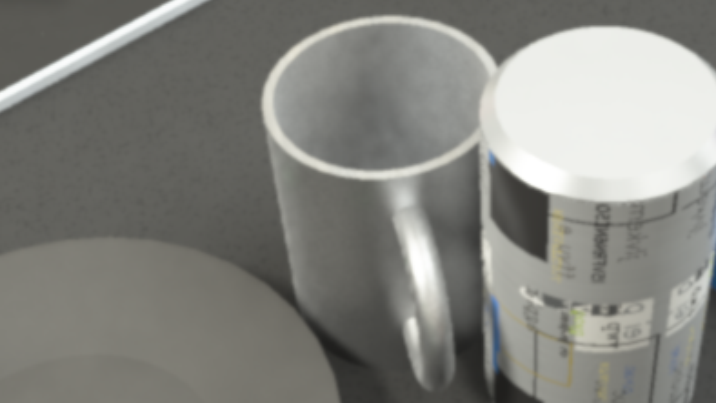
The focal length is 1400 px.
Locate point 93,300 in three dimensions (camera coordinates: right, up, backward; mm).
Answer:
(-89, -34, -474)

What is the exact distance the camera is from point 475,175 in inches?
16.02

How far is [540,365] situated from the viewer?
398 mm

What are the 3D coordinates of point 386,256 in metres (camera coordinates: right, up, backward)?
(0.008, -0.017, -0.416)

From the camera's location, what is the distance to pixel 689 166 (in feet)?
1.126

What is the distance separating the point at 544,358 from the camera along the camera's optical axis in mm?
395

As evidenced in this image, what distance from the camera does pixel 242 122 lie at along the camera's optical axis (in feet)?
1.792

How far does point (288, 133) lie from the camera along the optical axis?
17.40 inches

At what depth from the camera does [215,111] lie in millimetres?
552

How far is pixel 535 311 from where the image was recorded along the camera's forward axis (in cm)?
38.2

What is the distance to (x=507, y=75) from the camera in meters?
0.370

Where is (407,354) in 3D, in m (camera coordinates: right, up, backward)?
(0.016, -0.050, -0.451)
